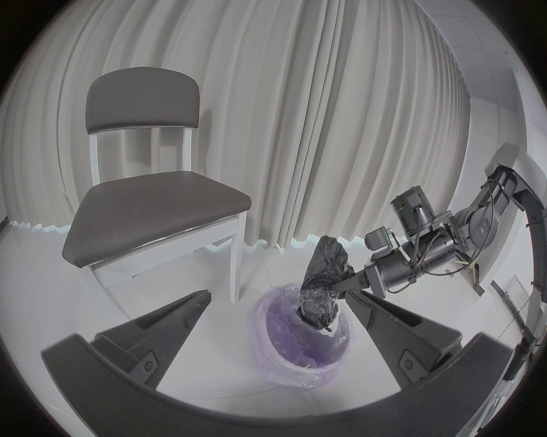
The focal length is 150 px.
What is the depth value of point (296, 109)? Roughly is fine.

Somewhere near 0.55 m.

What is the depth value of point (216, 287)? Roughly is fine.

Somewhere near 0.58 m.

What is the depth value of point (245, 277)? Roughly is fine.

Somewhere near 0.67 m.

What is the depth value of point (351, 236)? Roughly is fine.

Somewhere near 1.05 m.

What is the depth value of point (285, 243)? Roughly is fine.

Somewhere near 0.87 m.

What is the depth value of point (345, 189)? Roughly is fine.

Somewhere near 0.86 m.

